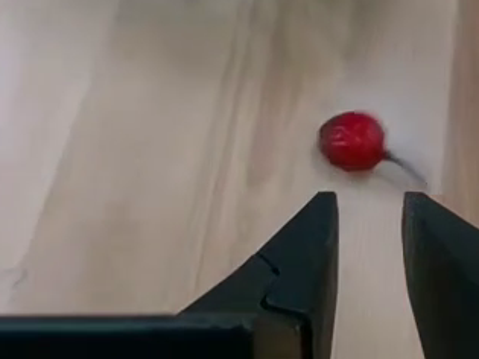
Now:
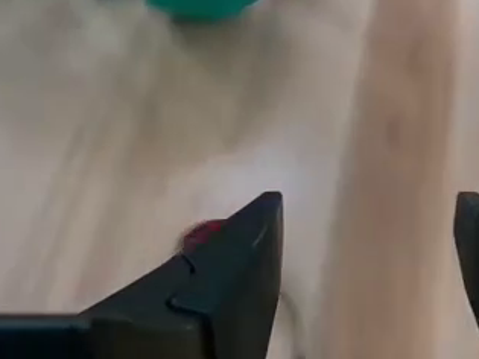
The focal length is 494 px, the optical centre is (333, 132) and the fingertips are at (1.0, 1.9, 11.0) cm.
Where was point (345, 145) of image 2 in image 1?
[453, 49]
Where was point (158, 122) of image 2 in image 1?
[286, 49]
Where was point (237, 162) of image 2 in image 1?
[356, 74]
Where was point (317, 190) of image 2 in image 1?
[431, 95]
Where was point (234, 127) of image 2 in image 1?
[350, 43]
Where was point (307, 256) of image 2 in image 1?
[430, 147]
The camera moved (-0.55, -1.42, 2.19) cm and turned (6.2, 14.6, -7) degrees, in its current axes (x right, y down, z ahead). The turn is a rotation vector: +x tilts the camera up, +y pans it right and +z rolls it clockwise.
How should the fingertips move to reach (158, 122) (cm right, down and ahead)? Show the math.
In image 1: (286, 49)
Lens distortion: small
With the camera's turn undone = (286, 49) rotated by (-6.2, -14.6, 7) degrees = (163, 87)
Parallax in y = 87 − 122 = -35 px
Pixels from centre = 87 − 132 = -45 px
Depth = (focal length × move down − pixels from centre × move ahead) ÷ parallax = (494 × (-1.42) − (-45) × 2.19) ÷ (-35) = (-701.48 − (-98.55)) ÷ (-35) = -602.93 ÷ (-35) = 17.2 cm
Right of the camera = (x − centre x) × depth ÷ focal length = (158 − 333) × 17.2 ÷ 494 = -6.1 cm
Down from the camera = (y − centre y) × depth ÷ focal length = (122 − 132) × 17.2 ÷ 494 = -0.3 cm
Offset = (right, down, depth) − fingertips = (-6.1, -0.3, 17.2) − (1.0, 1.9, 11.0) = (-7.1, -2.2, 6.2) cm
Between the fingers? no
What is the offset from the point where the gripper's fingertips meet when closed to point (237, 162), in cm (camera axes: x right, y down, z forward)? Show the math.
In image 1: (356, 74)
Lens distortion: small
With the camera's turn undone = (356, 74) rotated by (-6.2, -14.6, 7) degrees = (233, 123)
Parallax in y = 123 − 162 = -39 px
Pixels from centre = 123 − 132 = -9 px
Depth = (focal length × move down − pixels from centre × move ahead) ÷ parallax = (494 × (-1.42) − (-9) × 2.19) ÷ (-39) = (-701.48 − (-19.71)) ÷ (-39) = -681.77 ÷ (-39) = 17.5 cm
Right of the camera = (x − centre x) × depth ÷ focal length = (237 − 333) × 17.5 ÷ 494 = -3.4 cm
Down from the camera = (y − centre y) × depth ÷ focal length = (162 − 132) × 17.5 ÷ 494 = 1.1 cm
Offset = (right, down, depth) − fingertips = (-3.4, 1.1, 17.5) − (1.0, 1.9, 11.0) = (-4.4, -0.8, 6.5) cm
Between the fingers? no
